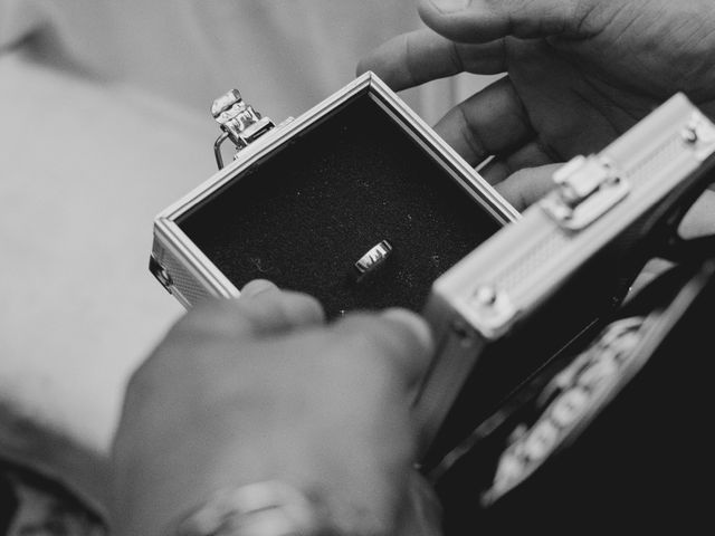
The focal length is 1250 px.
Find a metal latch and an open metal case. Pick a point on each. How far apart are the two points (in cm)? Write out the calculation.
Metal latch: pixel (584, 191), depth ≈ 31.3 cm
Open metal case: pixel (327, 207), depth ≈ 41.0 cm
Offset across the image ≈ 6.7 cm
Depth offset = 41.0 − 31.3 = 9.7 cm
Total distance = √(offset across the image² + depth offset²) = √(6.7² + 9.7²) = 11.8 cm
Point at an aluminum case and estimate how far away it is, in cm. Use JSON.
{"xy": [197, 264], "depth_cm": 37.8}
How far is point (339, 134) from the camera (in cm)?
41.8
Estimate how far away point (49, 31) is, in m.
0.59
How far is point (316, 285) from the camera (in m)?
0.40
